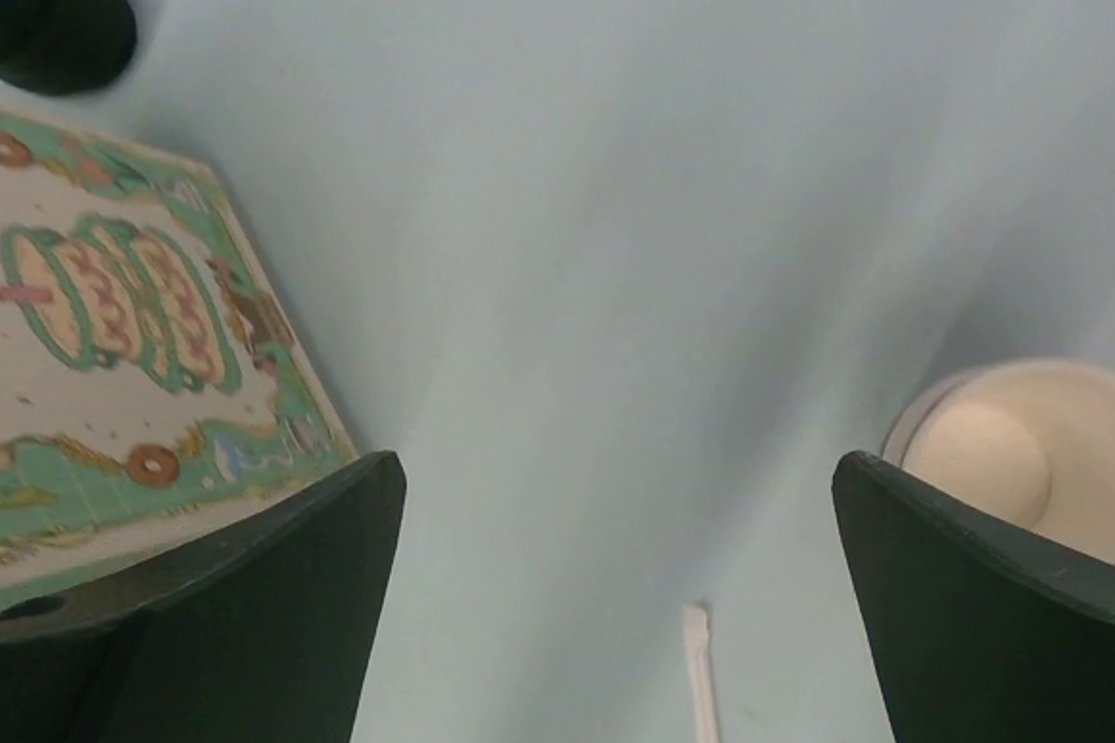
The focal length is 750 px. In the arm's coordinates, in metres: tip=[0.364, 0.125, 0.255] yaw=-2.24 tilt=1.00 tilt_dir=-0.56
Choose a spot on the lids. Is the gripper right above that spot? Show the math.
Lids: pixel (58, 0)
Spot straight below the gripper: (705, 450)
Offset right in the picture ≈ -0.332 m
Offset up in the picture ≈ 0.239 m
Picture right, in the arm's axes = (cos(yaw), sin(yaw)) = (cos(-2.24), sin(-2.24)) = (-0.620, -0.784)
Picture up, in the arm's axes = (-sin(yaw), cos(yaw)) = (0.784, -0.620)
Move = offset right × picture right + offset up × picture up = -0.332 × (-0.620, -0.784) + 0.239 × (0.784, -0.620) = (0.393, 0.112) m
Goal = tip + move = (0.364, 0.125) + (0.393, 0.112) = (0.757, 0.237) m
Distance to move = √(0.393² + 0.112²) = 0.409 m
Lined up (within 0.02 m)? 0.409 ≥ 0.02, so no
